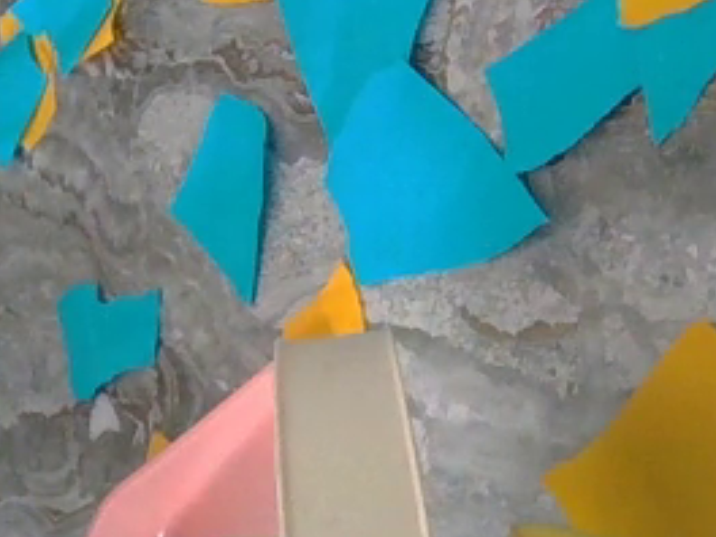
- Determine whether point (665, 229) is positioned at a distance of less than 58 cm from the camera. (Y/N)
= Y
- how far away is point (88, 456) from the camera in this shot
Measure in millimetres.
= 439
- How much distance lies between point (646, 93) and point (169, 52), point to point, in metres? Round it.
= 0.22
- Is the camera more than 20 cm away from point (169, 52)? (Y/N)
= Y
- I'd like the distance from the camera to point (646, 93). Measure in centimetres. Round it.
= 27
